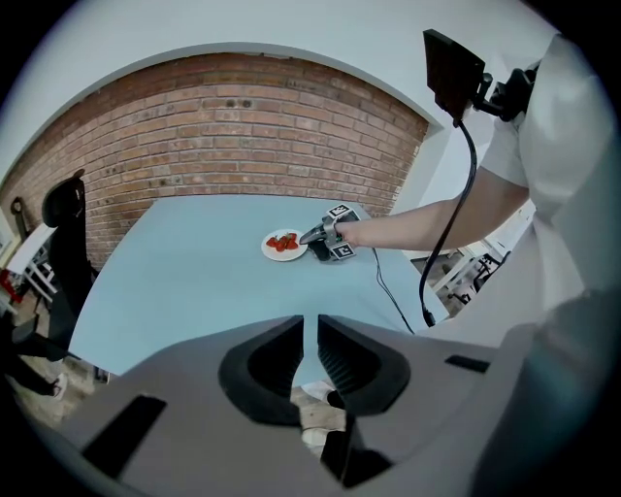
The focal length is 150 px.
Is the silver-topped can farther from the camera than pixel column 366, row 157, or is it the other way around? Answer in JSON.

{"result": null}

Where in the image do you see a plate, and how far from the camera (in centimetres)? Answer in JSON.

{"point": [285, 256], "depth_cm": 44.0}

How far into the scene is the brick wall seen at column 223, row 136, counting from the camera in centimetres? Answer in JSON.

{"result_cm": 49.7}

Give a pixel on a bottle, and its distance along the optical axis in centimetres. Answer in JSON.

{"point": null, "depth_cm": null}

